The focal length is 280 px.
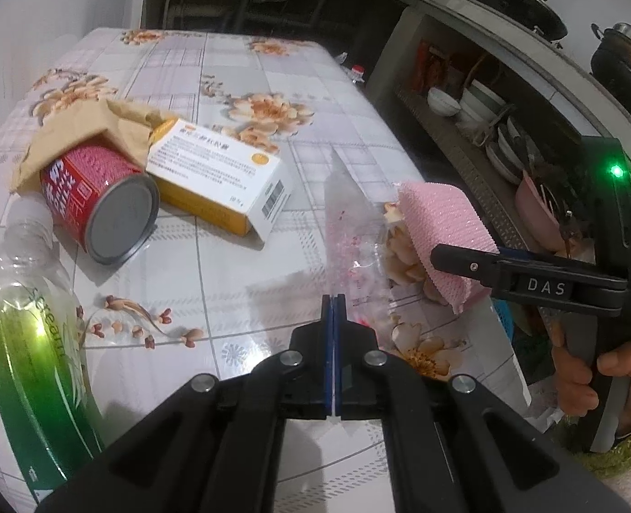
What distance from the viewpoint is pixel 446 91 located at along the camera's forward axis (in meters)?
0.86

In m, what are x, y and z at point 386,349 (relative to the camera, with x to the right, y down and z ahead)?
(0.050, 0.068, 0.191)

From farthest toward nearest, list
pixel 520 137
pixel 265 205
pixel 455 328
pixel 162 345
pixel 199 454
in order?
pixel 520 137, pixel 455 328, pixel 265 205, pixel 162 345, pixel 199 454

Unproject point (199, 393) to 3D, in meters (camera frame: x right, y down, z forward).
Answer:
(-0.032, 0.038, 0.066)

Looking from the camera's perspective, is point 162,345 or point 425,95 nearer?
point 162,345

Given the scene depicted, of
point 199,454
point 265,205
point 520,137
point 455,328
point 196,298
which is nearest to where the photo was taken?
point 199,454

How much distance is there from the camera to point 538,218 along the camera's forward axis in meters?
0.54

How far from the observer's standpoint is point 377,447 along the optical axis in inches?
5.95

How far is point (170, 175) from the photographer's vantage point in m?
0.17

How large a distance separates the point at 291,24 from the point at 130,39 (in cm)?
97.3

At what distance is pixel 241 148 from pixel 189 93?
165mm

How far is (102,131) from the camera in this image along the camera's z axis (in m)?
0.12

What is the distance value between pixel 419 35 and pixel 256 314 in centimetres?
104.5

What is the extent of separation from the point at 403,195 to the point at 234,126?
0.635 feet

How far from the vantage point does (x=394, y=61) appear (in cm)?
82.4

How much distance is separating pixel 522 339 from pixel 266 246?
0.95 m

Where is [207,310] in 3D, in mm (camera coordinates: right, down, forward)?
(-69, 35, 169)

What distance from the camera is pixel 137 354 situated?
138 millimetres

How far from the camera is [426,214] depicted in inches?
7.47

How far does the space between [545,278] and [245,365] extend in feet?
0.57

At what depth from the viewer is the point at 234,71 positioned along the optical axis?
1.117 ft

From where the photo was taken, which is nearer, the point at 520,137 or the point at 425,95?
the point at 520,137
